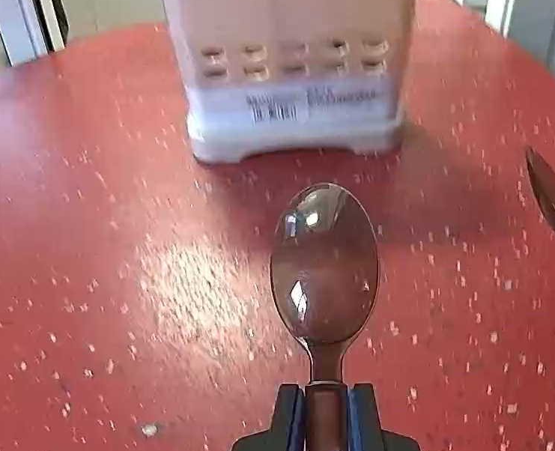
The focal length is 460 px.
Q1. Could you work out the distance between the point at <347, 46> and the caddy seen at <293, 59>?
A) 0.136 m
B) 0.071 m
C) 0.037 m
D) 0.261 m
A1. C) 0.037 m

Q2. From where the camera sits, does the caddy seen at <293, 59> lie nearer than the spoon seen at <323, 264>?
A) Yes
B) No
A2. B) No

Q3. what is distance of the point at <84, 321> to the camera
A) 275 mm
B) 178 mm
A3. A) 275 mm

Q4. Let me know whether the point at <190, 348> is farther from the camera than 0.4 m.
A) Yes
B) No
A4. B) No

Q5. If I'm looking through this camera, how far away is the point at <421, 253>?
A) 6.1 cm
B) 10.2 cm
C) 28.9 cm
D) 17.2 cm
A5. C) 28.9 cm

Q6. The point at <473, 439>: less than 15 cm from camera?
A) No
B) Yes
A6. A) No

